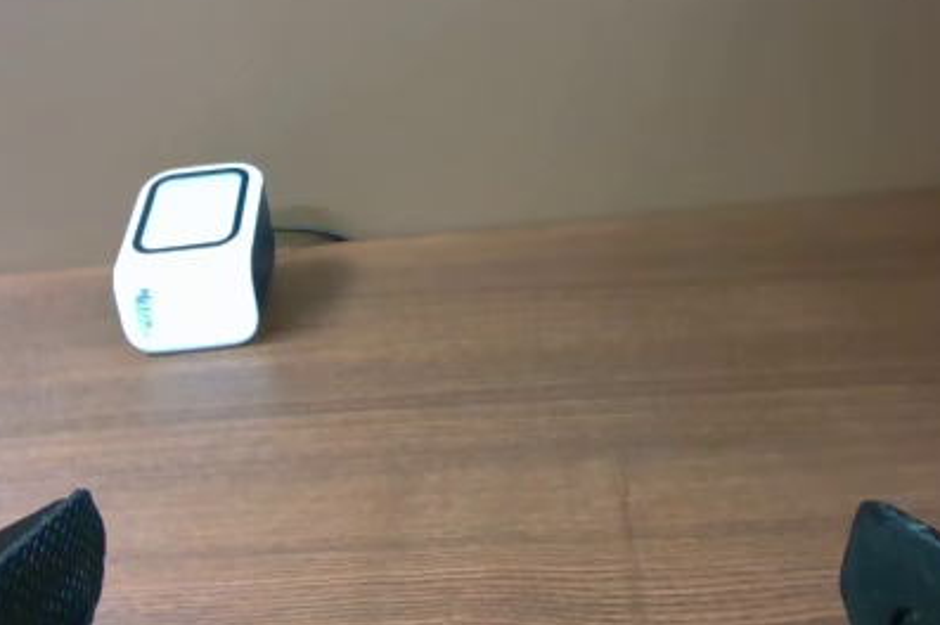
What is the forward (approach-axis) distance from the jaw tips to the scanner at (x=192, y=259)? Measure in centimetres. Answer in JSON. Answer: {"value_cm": 36.8}
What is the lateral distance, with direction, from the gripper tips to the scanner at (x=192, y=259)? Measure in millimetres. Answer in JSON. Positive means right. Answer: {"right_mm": -180}
